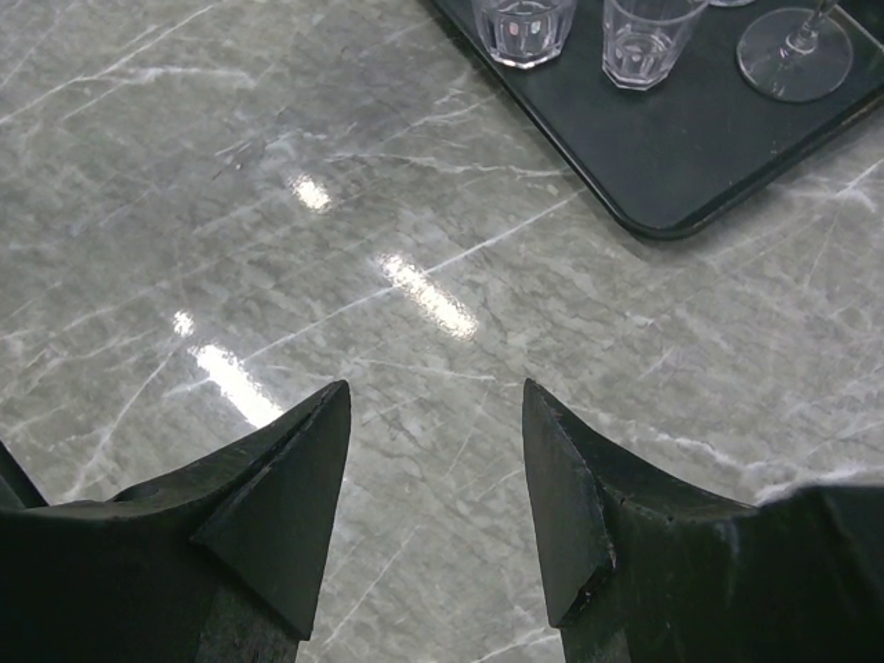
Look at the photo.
[request] From the fingertips, how far forward (along the gripper axis) is the black tray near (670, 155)?
[reply] About 24.0 centimeters.
[request] Looking at the image, is the black tray situated on the gripper's left or right?
[reply] Right.
[request] How far must the jaws travel forward to reach the level of the small tumbler near (522, 33)?
[reply] About 31.2 centimeters.
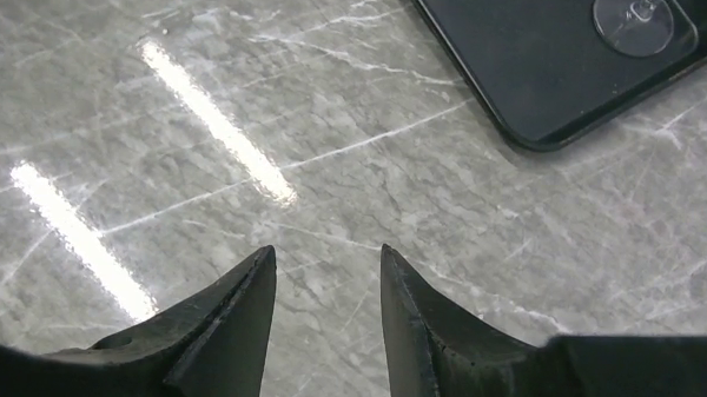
[request] From the fingertips, how far forward (along the gripper axis) is the black tray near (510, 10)?
[reply] About 30.0 centimeters.
[request] Looking at the image, is the black tray situated on the gripper's left or right?
[reply] Right.
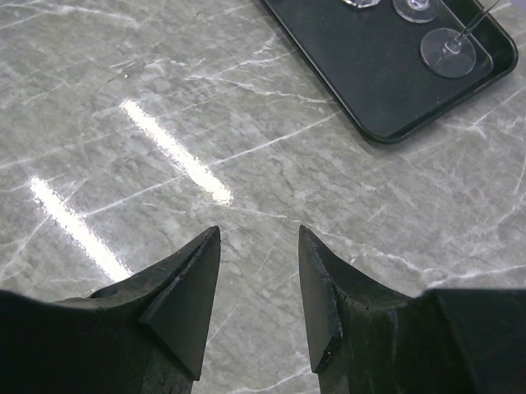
[request] From the fingertips, how far forward (along the gripper axis) is the black tray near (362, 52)?
[reply] About 31.4 centimeters.
[request] Looking at the image, is the black tray situated on the gripper's left or right?
[reply] Right.
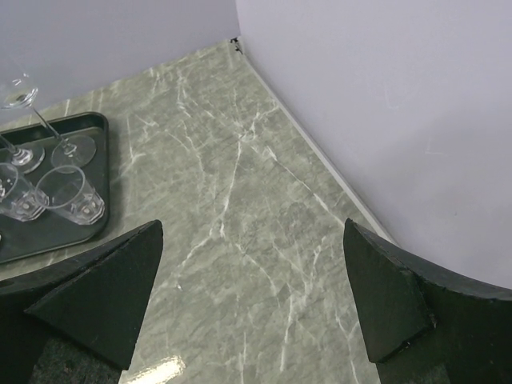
[request] From the fingertips, how far forward (along the gripper axis) is the black tray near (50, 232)?
[reply] About 15.4 centimeters.
[request] Looking at the image, is the small tumbler near (81, 210) situated on the gripper's left or right?
[reply] Left.
